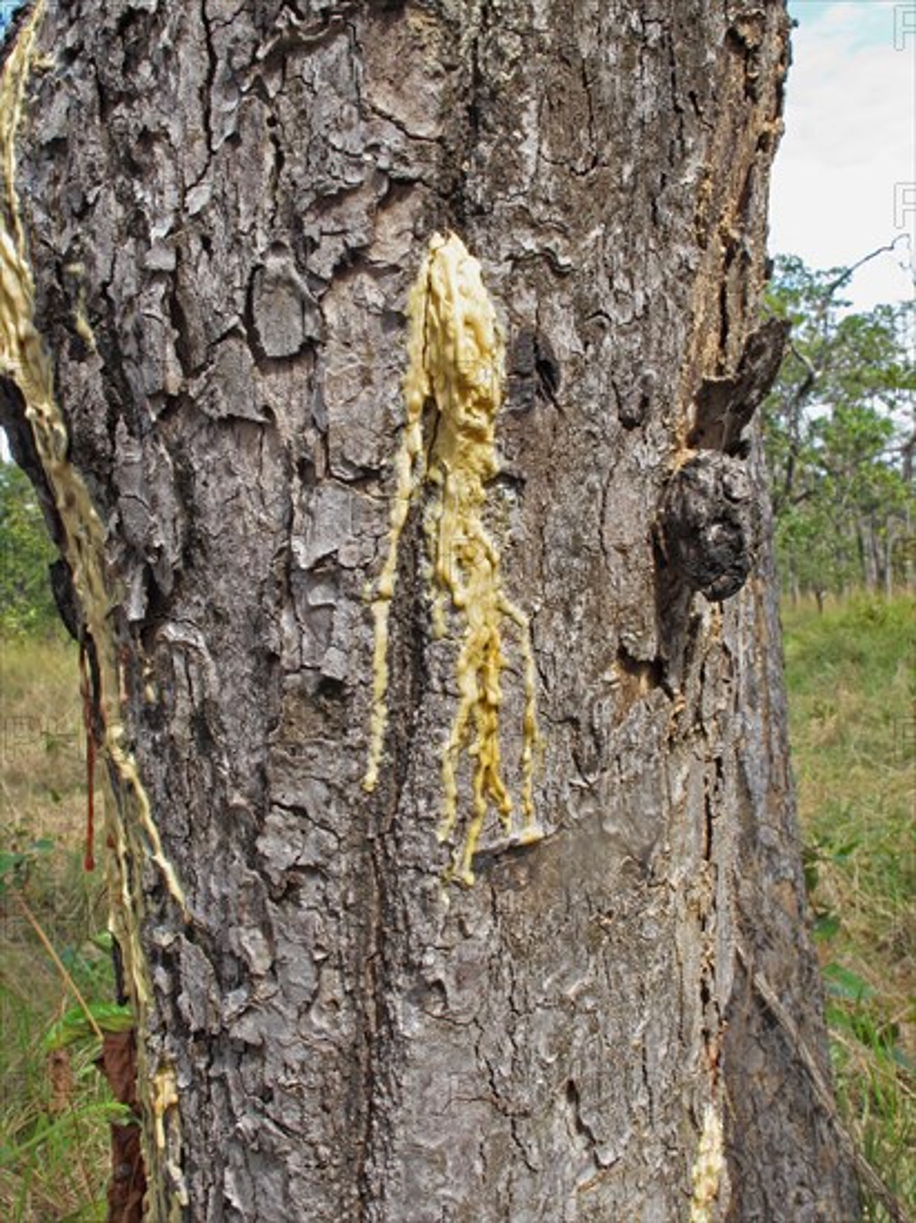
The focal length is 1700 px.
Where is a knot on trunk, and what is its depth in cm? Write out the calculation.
Location: (710, 525)
Edges: (708, 452), (712, 601)
Apparent size = sqrt((712 - 708)^2 + (601 - 452)^2) = 149 px
True size ≈ 7.1 cm
Depth = focal length * true size / apparent size = 1700 * 7.1 / 149 = 81.0 cm
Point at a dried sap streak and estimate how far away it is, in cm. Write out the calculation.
Location: (459, 541)
Edges: (441, 239), (472, 879)
Apparent size = sqrt((472 - 441)^2 + (879 - 239)^2) = 641 px
True size ≈ 29.6 cm
Depth = focal length * true size / apparent size = 1700 * 29.6 / 641 = 78.5 cm
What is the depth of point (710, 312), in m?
0.850
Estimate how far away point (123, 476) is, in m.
0.820
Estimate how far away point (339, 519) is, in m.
0.783
